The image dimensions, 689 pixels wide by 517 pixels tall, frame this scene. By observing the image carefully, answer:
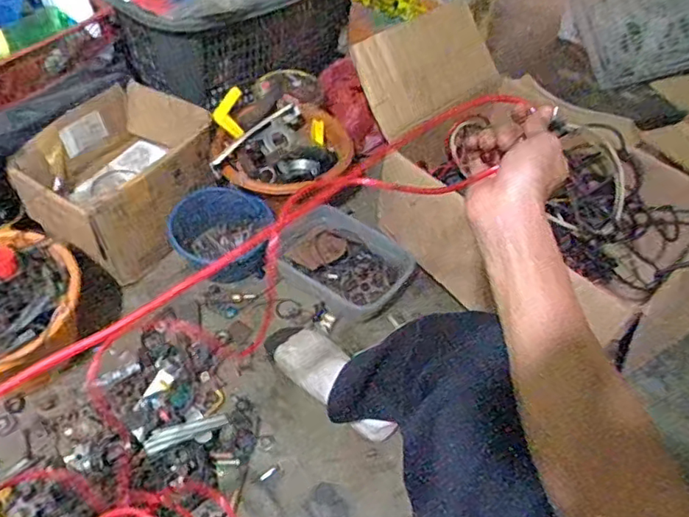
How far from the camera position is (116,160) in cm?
110.2

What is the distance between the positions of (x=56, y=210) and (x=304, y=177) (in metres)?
0.410

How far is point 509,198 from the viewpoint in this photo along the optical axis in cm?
43.9

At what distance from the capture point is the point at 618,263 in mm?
1030

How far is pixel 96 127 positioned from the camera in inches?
41.42

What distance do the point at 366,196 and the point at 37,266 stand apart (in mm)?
567

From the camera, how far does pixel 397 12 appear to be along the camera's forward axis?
3.835 feet

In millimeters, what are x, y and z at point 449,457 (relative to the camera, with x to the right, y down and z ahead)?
(88, 168, 469)

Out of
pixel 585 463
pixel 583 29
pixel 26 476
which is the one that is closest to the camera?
pixel 585 463

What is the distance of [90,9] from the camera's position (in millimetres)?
1034

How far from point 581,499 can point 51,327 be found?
2.317 feet

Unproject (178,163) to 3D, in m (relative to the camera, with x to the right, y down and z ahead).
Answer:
(-0.288, -0.164, 0.965)

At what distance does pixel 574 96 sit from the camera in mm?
1873

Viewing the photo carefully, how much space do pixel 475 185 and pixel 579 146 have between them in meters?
0.637

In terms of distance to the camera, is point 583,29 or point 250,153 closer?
point 250,153

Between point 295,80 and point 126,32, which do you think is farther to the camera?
point 295,80

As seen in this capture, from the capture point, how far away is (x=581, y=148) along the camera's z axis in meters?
1.007

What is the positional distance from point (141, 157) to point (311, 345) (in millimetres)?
548

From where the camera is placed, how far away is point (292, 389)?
2.970 feet

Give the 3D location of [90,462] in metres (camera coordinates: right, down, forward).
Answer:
(-0.362, 0.290, 0.792)

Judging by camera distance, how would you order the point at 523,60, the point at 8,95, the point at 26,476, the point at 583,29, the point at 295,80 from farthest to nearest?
1. the point at 523,60
2. the point at 583,29
3. the point at 295,80
4. the point at 8,95
5. the point at 26,476

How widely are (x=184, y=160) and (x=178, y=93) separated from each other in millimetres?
240

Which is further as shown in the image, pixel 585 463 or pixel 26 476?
pixel 26 476
